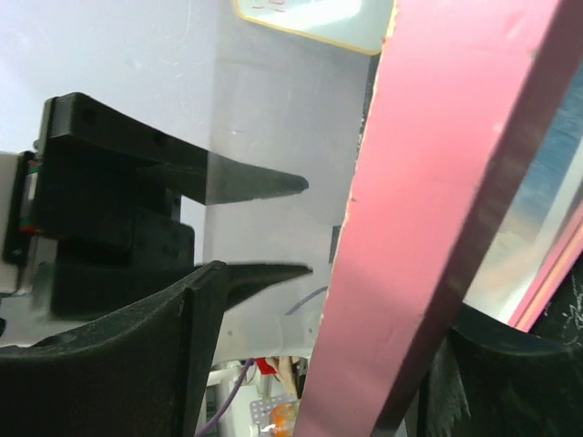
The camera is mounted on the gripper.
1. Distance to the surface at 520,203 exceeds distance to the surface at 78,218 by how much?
214 mm
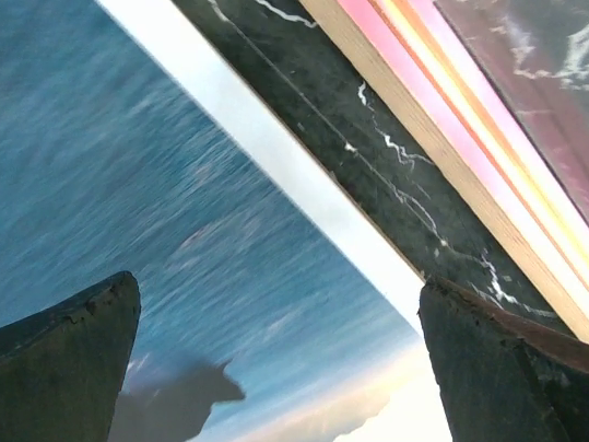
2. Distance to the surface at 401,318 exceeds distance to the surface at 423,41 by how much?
61 mm
